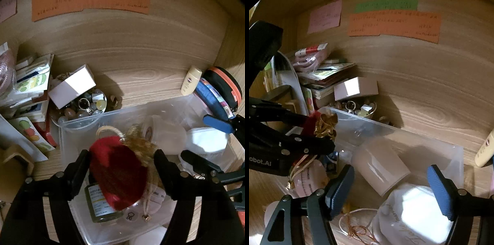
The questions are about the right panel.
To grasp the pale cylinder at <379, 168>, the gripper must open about sixty-five millimetres.
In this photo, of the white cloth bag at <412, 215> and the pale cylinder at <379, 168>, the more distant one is the pale cylinder.
